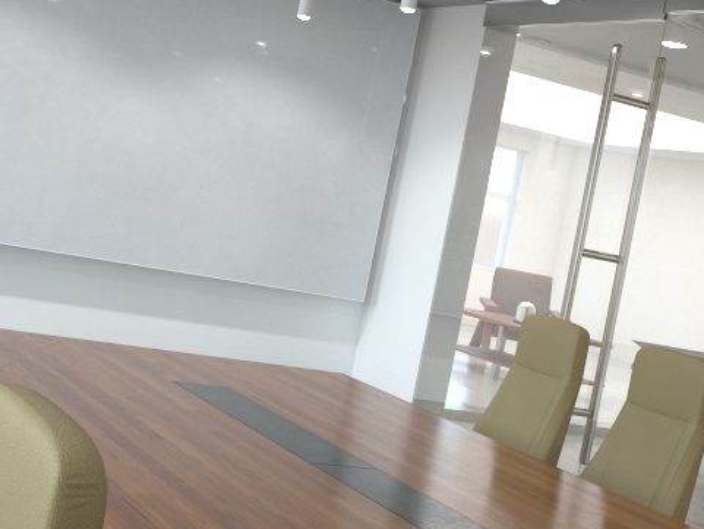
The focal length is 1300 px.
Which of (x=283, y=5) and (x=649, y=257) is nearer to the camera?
(x=649, y=257)

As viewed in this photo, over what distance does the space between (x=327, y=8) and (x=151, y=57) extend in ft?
5.09

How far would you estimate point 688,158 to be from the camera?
8.04 meters

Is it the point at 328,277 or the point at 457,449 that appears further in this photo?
the point at 328,277

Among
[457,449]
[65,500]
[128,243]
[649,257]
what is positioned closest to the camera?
[65,500]

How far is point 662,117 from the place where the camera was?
8.28 m

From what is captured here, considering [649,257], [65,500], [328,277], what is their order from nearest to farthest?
1. [65,500]
2. [649,257]
3. [328,277]

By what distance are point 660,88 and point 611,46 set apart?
62 cm

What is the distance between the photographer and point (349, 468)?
4309 millimetres

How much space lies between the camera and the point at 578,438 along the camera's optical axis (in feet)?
28.0

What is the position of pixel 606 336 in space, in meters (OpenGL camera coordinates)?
(1.62, -0.45, -8.45)

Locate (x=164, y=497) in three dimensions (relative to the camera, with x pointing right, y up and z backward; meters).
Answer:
(-0.49, -0.61, -3.42)

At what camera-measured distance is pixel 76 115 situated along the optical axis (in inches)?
370

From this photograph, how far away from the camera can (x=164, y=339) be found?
10.2 m

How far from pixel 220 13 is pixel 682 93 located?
360 centimetres

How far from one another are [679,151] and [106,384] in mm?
4512

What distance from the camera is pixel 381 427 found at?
5.25 metres

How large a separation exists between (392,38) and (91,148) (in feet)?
8.94

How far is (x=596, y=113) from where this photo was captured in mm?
8828

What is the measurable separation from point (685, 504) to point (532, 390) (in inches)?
42.2

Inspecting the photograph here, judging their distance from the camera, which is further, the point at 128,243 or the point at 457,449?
the point at 128,243

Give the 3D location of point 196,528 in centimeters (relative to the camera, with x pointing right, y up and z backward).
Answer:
(-38, -64, -320)

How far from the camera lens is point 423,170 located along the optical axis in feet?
34.8
